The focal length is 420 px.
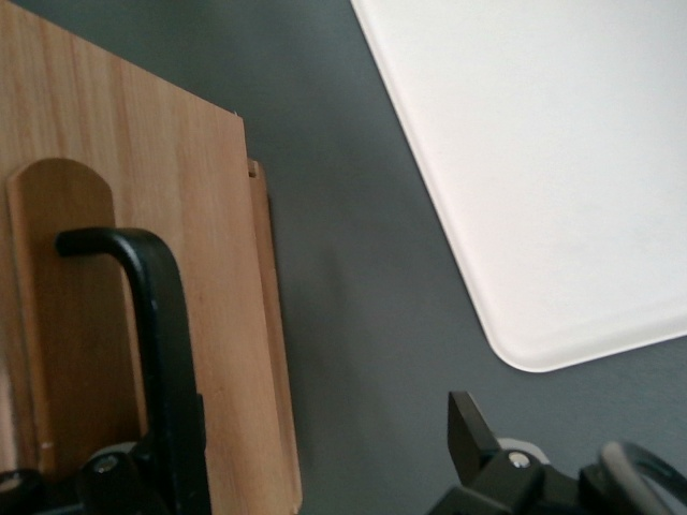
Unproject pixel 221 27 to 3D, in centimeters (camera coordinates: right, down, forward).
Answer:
(-12.6, -22.9, 40.7)

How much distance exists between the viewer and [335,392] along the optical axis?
388mm

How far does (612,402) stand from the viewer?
12.38 inches

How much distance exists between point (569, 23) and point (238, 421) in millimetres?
356

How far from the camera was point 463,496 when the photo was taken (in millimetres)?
77

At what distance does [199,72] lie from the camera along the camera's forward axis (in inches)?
16.45

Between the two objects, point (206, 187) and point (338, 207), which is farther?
point (338, 207)

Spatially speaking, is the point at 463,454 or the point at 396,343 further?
the point at 396,343

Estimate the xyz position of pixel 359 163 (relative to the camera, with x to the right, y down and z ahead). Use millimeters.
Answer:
(9, -84, 369)

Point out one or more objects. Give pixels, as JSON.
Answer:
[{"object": "black wire handle", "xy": [161, 321]}]

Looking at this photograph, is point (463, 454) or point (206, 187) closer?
point (463, 454)

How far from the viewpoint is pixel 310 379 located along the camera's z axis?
396 millimetres

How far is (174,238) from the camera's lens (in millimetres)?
179

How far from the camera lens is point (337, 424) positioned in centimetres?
38.9

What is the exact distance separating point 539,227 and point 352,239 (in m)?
0.155

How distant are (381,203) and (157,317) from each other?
0.902 ft

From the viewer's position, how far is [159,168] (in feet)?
0.580

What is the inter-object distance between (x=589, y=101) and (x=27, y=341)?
1.187 ft
